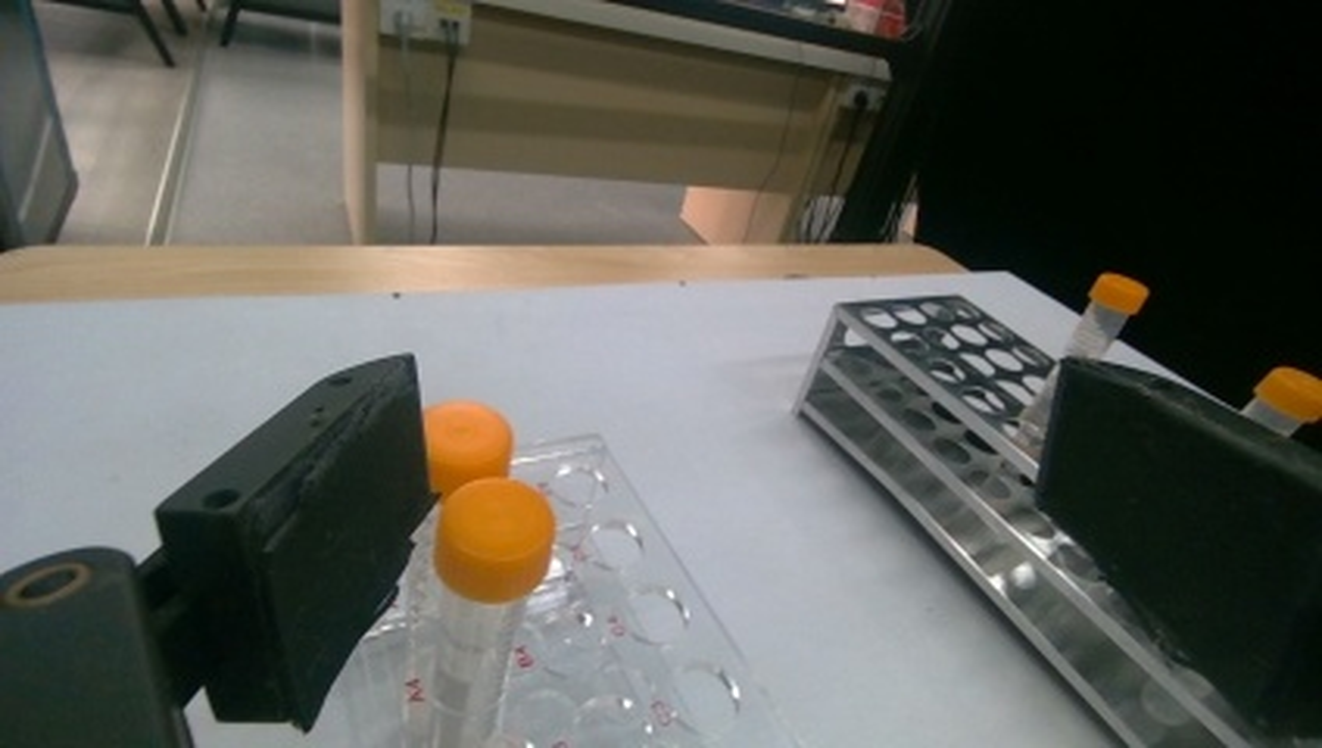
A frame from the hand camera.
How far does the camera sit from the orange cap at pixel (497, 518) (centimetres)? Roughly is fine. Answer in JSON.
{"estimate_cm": 12}
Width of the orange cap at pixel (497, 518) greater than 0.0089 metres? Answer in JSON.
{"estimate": true}
